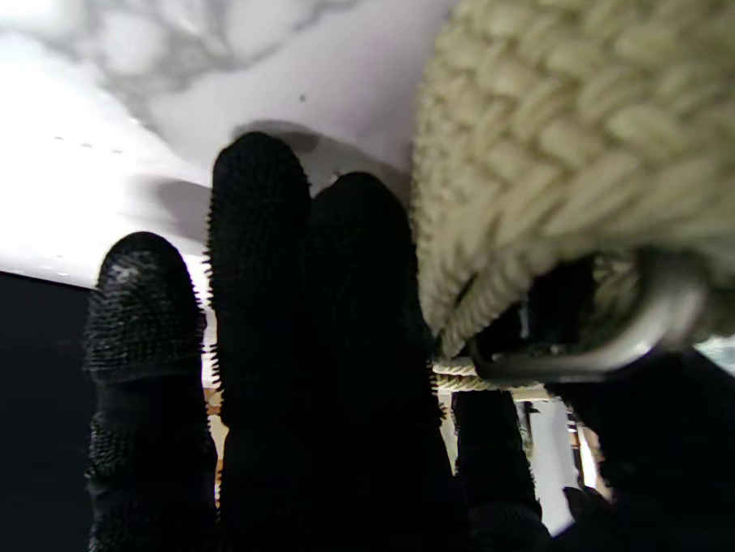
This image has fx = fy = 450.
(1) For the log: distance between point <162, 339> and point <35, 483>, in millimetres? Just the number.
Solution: 85
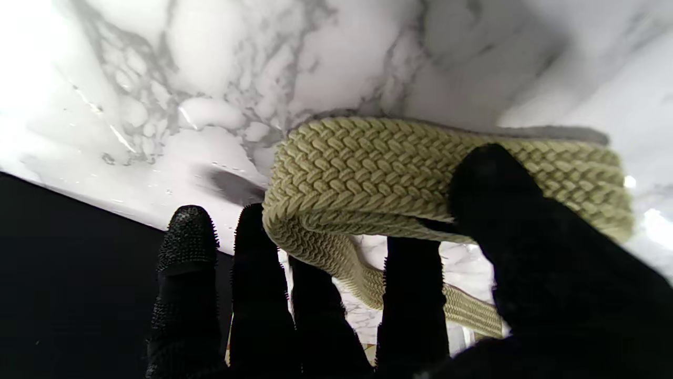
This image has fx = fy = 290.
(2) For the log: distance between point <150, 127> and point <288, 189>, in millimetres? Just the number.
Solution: 61
